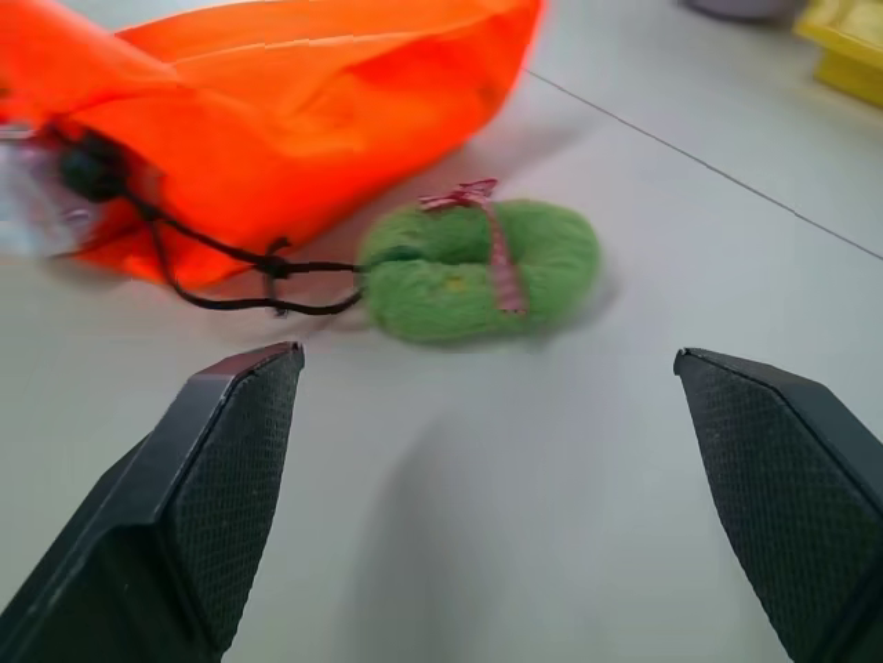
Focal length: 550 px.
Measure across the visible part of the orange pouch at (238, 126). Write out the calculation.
Physical size ≈ 14.5 cm
Edges: (32, 126), (480, 126)
Size in pixels = 480 - 32 = 448 px
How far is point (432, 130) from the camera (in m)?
0.19
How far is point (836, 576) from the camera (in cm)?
6.1
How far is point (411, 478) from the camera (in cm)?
13.0
